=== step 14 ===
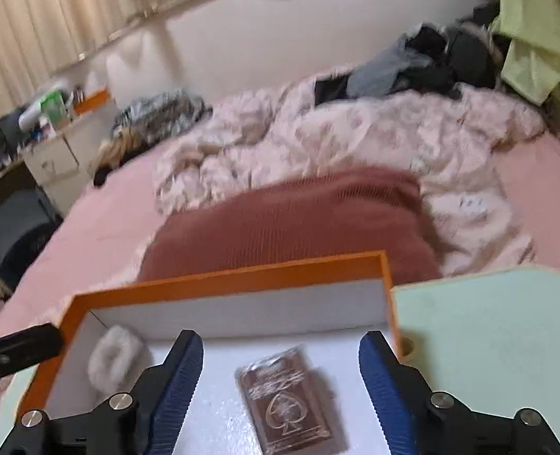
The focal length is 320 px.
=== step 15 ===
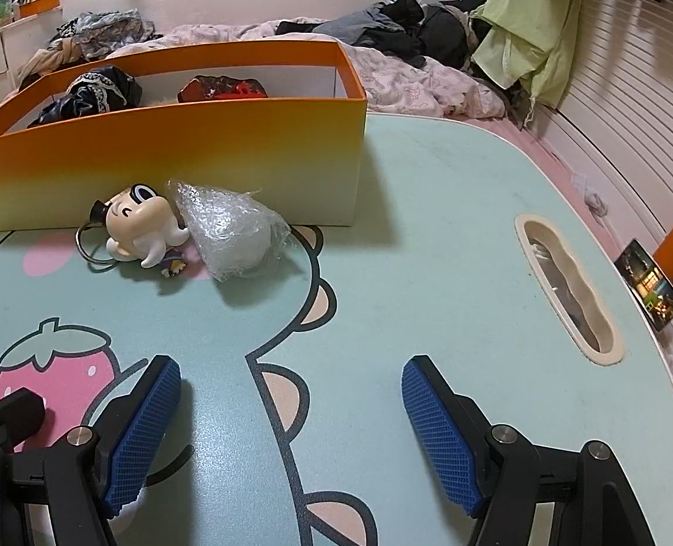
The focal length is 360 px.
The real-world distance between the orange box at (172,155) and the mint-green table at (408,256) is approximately 11.5 cm.
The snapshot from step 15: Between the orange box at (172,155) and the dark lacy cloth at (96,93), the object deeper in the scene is the dark lacy cloth.
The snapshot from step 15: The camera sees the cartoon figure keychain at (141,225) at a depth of 12.3 cm.
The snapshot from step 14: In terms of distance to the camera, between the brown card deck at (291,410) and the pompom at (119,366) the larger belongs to the pompom.
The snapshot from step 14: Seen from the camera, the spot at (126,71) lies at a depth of 122.2 cm.
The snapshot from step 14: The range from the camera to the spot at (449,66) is 79.4 cm.
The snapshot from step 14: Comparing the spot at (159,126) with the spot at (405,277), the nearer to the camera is the spot at (405,277).
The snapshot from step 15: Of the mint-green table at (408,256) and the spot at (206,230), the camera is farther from the mint-green table at (408,256).
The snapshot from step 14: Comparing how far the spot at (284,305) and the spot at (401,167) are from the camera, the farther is the spot at (401,167).
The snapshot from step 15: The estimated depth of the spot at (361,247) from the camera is 16.7 cm.
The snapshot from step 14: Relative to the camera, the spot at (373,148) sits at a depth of 51.8 cm.
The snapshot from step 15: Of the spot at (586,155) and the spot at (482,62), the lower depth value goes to the spot at (586,155).
